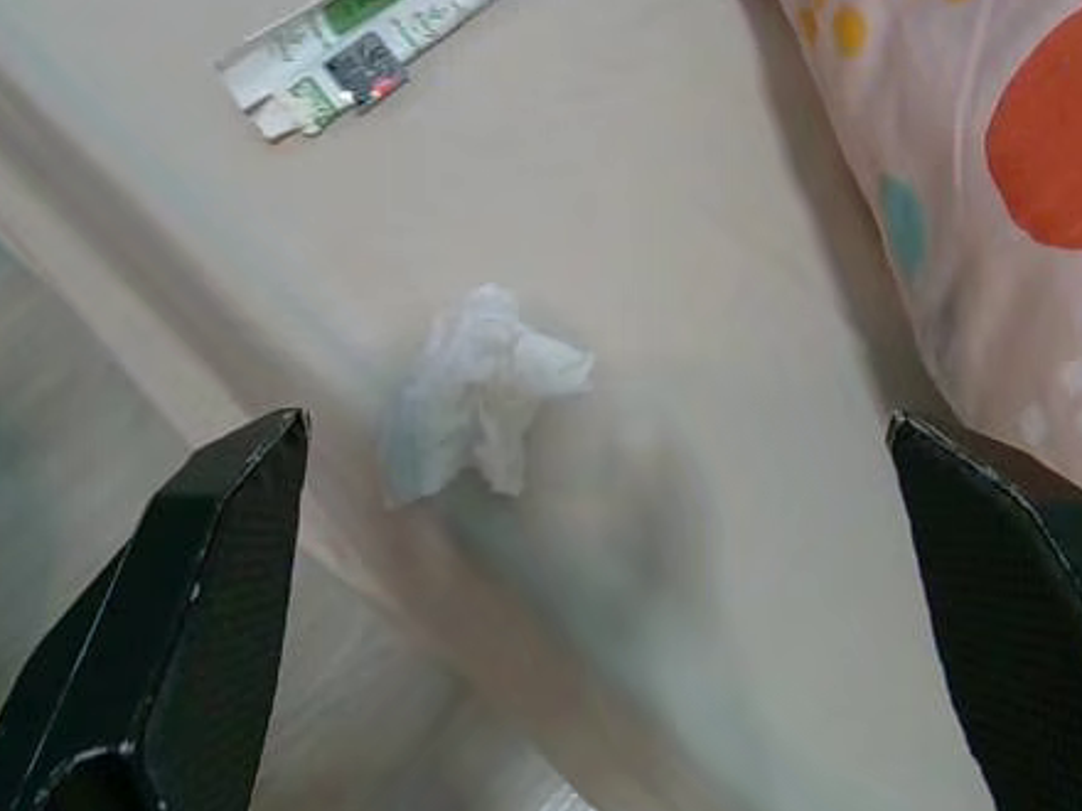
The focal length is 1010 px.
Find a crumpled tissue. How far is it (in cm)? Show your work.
Pixel: (478, 389)
Edges: (417, 500), (529, 326)
Size in the image = √((529 - 417)² + (500 - 326)²) = 207 px
Physical size ≈ 6.5 cm
Depth = focal length · physical size / size in the image = 1010 · 6.5 / 207 = 31.7 cm
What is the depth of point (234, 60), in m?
0.39
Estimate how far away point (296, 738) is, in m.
0.70
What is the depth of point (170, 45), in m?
0.40
